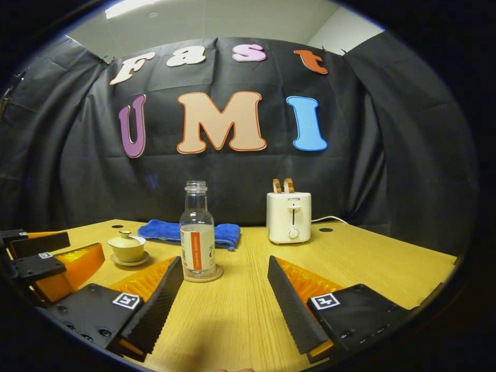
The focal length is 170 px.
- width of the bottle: 0.061 m
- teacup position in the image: (127,247)
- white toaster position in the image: (289,217)
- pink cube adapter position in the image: no pink cube adapter visible
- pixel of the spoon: not in this picture
